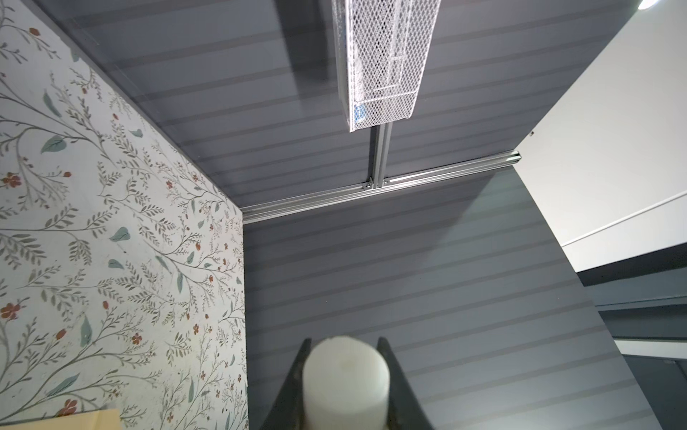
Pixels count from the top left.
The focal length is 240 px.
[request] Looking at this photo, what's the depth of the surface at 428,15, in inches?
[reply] 11.0 inches.
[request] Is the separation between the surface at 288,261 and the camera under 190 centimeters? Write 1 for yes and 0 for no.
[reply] 1
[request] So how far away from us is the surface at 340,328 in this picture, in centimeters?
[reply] 66.4 centimeters.
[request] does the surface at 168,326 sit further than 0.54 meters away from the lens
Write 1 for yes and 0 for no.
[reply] 0
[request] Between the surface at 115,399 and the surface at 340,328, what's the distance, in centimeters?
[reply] 47.0 centimeters.
